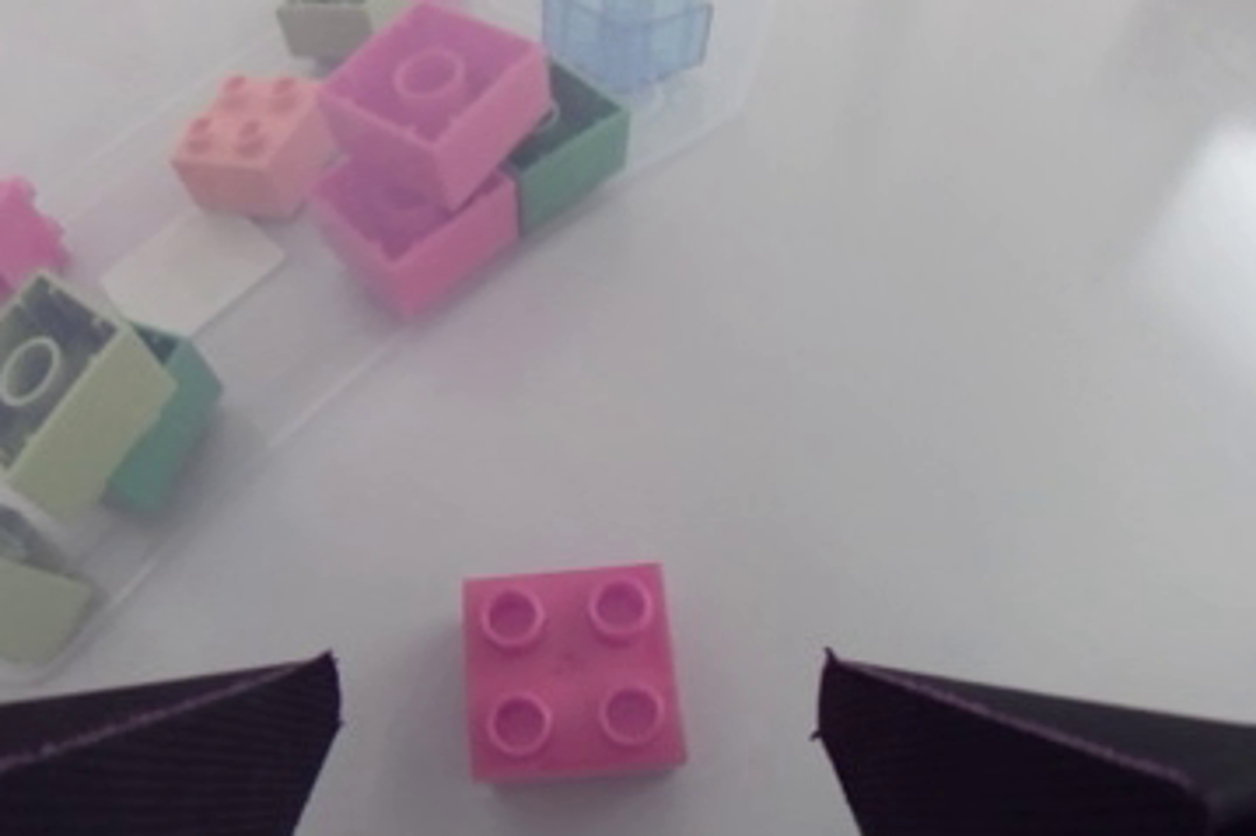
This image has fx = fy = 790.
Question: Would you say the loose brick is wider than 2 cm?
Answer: yes

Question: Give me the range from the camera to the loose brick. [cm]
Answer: 11.4

